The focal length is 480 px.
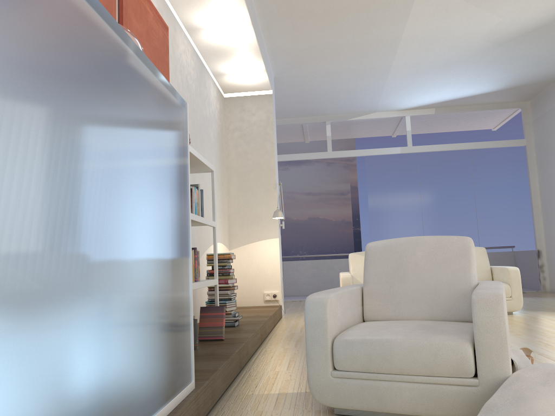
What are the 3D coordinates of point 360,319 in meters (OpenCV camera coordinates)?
(0.48, 0.65, 2.80)

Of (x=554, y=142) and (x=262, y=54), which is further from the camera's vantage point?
(x=554, y=142)

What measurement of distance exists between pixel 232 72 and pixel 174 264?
4.65m

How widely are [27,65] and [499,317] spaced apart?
6.32ft

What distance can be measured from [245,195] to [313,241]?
8.60 m

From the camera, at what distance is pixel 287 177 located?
14935 millimetres

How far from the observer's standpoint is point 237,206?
22.4 feet

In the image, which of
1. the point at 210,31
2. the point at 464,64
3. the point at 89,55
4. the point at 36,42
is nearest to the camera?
the point at 36,42

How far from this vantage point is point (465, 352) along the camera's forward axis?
206cm

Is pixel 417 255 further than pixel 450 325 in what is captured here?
Yes

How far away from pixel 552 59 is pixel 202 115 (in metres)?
5.34

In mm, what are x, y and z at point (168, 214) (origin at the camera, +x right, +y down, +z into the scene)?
(-460, 29, 2026)

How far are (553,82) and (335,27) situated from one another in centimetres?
457

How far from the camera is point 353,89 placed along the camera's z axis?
8.05 m

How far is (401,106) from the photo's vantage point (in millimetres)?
9084

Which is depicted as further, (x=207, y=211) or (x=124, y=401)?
(x=207, y=211)

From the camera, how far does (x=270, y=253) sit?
6.71m

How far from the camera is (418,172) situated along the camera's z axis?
9.21 metres

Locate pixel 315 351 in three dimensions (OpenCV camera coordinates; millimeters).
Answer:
(187, 700, 2348)

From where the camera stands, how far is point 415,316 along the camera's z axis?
8.78 feet

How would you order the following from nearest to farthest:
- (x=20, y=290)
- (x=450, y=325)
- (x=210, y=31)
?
1. (x=20, y=290)
2. (x=450, y=325)
3. (x=210, y=31)

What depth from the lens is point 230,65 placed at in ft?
19.8

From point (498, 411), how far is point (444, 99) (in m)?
7.81
